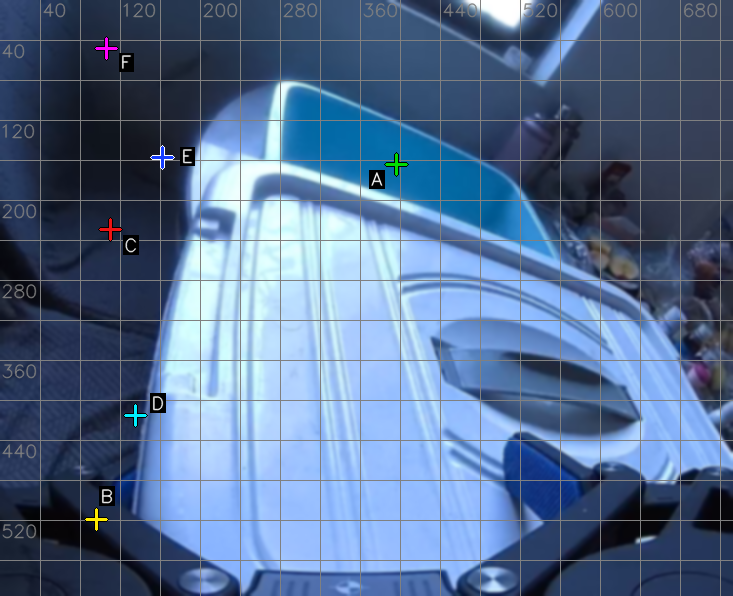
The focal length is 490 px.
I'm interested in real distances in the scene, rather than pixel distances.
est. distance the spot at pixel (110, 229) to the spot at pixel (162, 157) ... 0.267 m
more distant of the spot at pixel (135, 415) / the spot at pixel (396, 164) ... the spot at pixel (135, 415)
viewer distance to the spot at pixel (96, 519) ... 0.070 m
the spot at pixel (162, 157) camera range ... 1.038 m
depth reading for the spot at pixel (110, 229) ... 0.853 m
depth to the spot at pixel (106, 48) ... 0.864 m
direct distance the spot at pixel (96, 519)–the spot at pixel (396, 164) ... 0.528 m
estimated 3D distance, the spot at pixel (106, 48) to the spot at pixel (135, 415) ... 0.783 m
